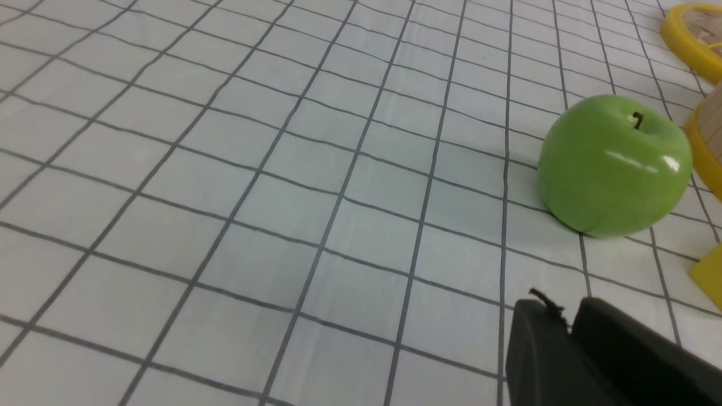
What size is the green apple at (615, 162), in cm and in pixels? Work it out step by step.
Physical size ≈ 7.7 cm
Endpoints: (580, 231), (645, 106)
Size in pixels = √((645 − 580)² + (231 − 106)²) = 141 px
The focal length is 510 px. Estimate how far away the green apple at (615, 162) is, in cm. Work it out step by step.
Distance from the camera = focal length × physical size / size in pixels = 510 × 7.7 / 141 = 27.9 cm
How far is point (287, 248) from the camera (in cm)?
25.5
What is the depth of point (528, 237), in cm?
29.7
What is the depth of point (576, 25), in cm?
52.8
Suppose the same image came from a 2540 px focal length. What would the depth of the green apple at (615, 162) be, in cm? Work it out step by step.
Distance from the camera = focal length × physical size / size in pixels = 2540 × 7.7 / 141 = 138.7 cm
